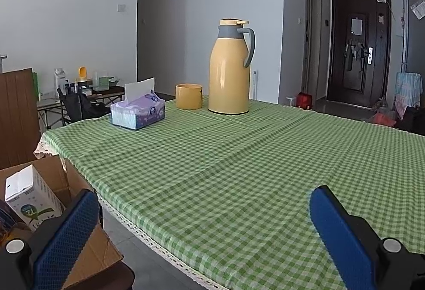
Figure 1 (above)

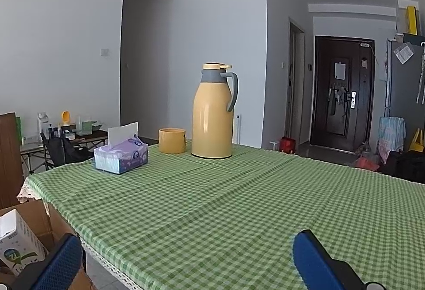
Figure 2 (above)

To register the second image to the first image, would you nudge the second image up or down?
Up
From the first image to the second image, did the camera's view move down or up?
Up
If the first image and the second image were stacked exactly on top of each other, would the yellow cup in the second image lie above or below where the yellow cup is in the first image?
Below
